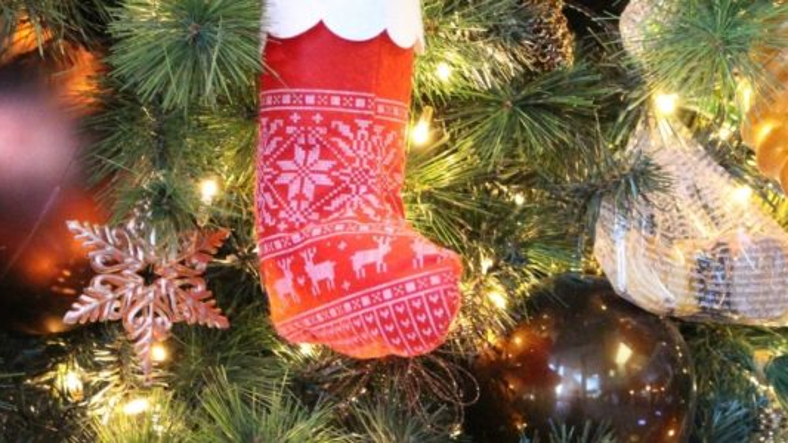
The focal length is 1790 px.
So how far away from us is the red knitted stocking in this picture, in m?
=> 1.77 m from the camera.
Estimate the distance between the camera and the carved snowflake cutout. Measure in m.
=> Maybe 1.85 m.
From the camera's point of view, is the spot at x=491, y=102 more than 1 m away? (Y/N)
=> Y
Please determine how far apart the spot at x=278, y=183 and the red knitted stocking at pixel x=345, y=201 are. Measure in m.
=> About 0.07 m, straight-line.
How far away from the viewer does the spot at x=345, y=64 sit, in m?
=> Roughly 1.76 m from the viewpoint.
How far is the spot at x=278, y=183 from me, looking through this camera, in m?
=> About 1.77 m.
